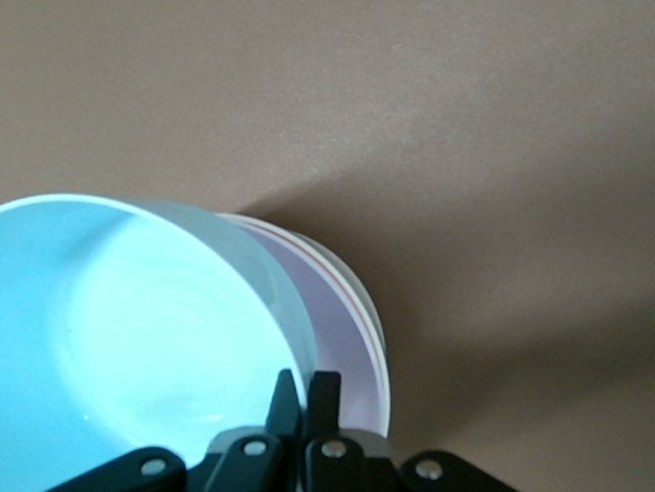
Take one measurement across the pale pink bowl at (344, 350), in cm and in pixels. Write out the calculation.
True size ≈ 8.3 cm
Opposite edges: (282, 229), (390, 421)
Apparent size = sqrt((390 - 282)^2 + (421 - 229)^2) = 220 px
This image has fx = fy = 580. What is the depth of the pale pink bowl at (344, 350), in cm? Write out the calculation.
Depth = focal length * true size / apparent size = 580 * 8.3 / 220 = 21.9 cm
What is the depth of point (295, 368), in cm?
13.9
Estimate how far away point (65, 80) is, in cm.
26.5
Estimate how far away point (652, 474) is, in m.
0.208
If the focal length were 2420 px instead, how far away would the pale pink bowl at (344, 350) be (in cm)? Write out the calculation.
Depth = focal length * true size / apparent size = 2420 * 8.3 / 220 = 91.3 cm
